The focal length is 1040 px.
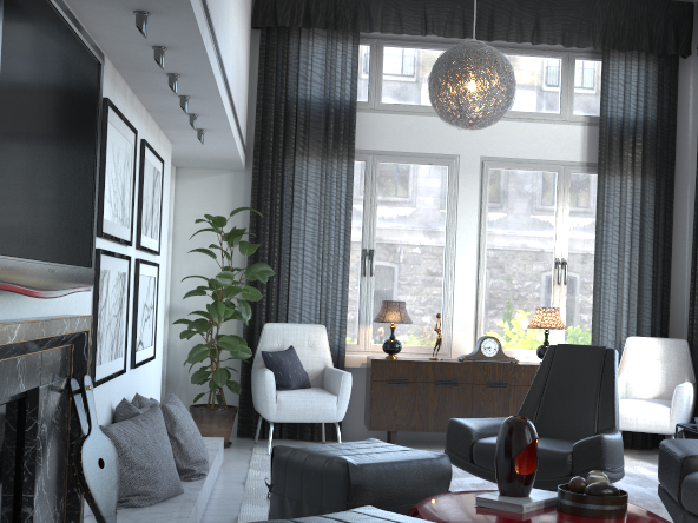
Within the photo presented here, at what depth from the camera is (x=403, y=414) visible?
7005mm

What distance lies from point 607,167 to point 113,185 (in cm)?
438

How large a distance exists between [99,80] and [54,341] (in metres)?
0.80

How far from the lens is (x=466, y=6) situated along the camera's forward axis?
7.45 meters

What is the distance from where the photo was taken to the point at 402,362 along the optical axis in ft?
23.0

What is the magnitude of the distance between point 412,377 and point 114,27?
156 inches

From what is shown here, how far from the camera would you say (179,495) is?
441 cm

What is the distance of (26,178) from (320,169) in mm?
5000

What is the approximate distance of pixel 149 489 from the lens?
13.7 feet

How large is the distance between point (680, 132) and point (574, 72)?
0.92m

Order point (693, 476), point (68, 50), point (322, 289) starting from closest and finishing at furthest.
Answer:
1. point (68, 50)
2. point (693, 476)
3. point (322, 289)

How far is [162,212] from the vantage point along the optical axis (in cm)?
596

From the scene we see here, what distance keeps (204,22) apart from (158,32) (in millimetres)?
184

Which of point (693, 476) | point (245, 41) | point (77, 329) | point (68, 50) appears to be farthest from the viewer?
point (245, 41)

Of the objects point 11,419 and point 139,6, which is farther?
point 139,6

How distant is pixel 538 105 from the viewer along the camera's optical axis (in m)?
7.66

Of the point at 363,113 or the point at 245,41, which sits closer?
the point at 245,41

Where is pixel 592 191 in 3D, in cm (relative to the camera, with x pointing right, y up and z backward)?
(180, 52, -766)

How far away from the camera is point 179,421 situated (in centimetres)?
478

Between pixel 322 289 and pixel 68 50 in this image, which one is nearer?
pixel 68 50

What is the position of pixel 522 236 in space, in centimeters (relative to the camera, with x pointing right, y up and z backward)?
(128, 19, -762)

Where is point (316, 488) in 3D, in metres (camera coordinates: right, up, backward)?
(-0.13, -0.91, -4.17)

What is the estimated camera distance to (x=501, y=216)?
761cm
